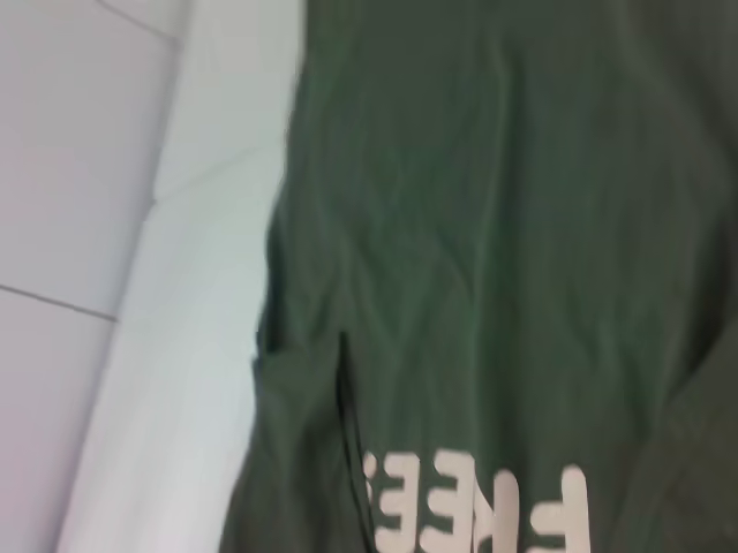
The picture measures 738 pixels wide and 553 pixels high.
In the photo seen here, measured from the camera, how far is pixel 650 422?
288 millimetres

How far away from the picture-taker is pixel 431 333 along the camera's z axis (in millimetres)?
411

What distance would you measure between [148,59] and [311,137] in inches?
19.40

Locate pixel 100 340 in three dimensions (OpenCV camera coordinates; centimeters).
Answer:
(-35.5, 7.8, 90.8)

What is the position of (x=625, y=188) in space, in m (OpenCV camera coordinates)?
(0.118, -0.043, 0.332)

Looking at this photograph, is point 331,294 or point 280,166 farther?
point 280,166

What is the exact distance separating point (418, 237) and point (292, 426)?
153mm

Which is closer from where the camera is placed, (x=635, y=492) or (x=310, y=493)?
(x=635, y=492)

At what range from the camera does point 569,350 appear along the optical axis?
0.331m

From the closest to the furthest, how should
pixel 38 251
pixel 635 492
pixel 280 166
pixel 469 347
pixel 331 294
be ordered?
pixel 635 492, pixel 469 347, pixel 331 294, pixel 280 166, pixel 38 251

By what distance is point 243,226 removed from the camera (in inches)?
26.63

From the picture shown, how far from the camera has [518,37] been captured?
426 millimetres

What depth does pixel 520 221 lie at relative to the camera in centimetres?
38.0

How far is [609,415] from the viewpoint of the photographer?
304 mm

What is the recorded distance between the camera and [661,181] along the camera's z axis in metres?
0.318

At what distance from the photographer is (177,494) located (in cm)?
62.7

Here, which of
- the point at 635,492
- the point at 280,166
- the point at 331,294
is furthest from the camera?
the point at 280,166

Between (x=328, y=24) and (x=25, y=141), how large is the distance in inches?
17.82

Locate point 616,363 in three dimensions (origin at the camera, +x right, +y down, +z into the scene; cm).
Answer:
(10.6, 3.7, 30.9)

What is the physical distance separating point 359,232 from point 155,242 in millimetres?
459

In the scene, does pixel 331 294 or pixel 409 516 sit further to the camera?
pixel 331 294

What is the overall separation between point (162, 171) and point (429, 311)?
2.047ft

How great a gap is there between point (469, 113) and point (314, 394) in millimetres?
210
